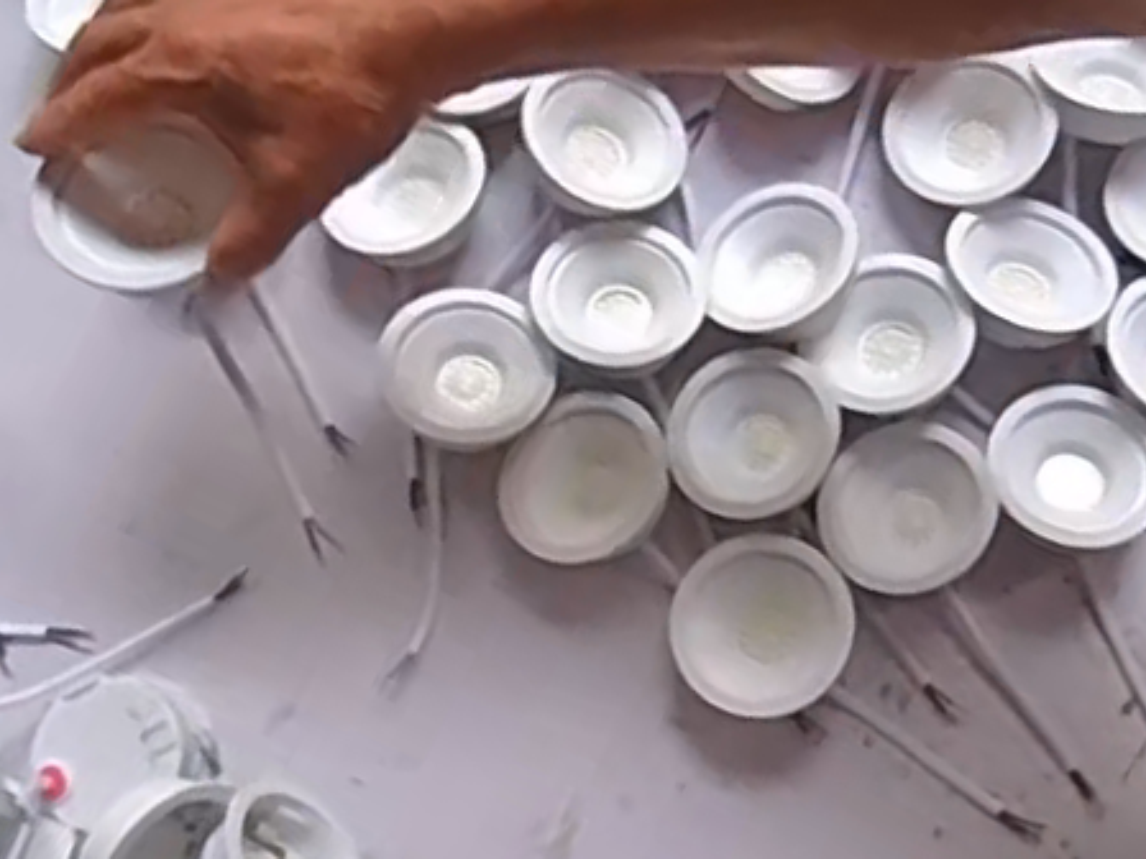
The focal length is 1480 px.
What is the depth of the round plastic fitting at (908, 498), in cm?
61.4
